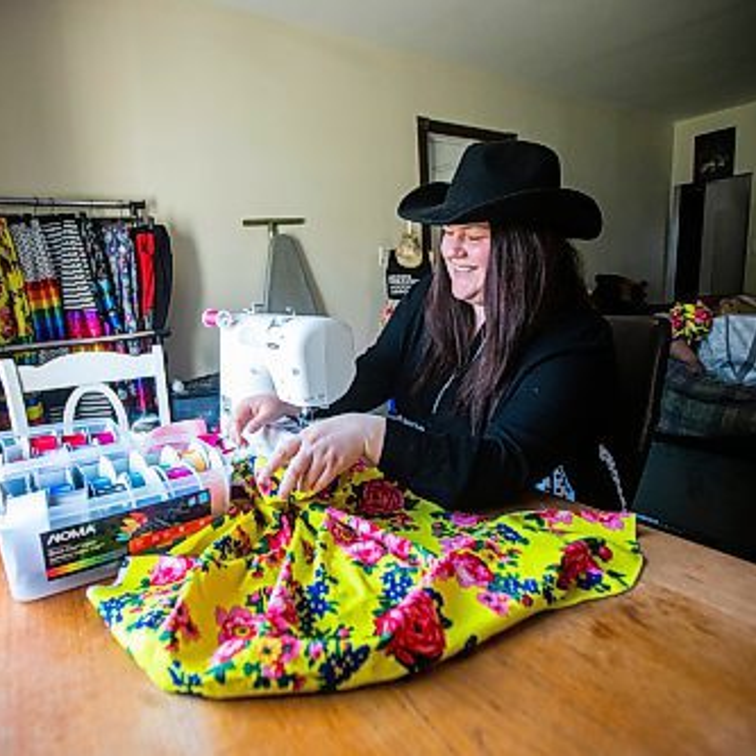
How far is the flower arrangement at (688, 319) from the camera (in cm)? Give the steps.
Endpoints: (667, 317), (713, 317)
Real size ≈ 18.8 cm
Apparent size = 713 − 667 = 46 px
Focal length ≈ 540 px
Depth = focal length × real size / apparent size = 540 × 18.8 / 46 = 220.7 cm
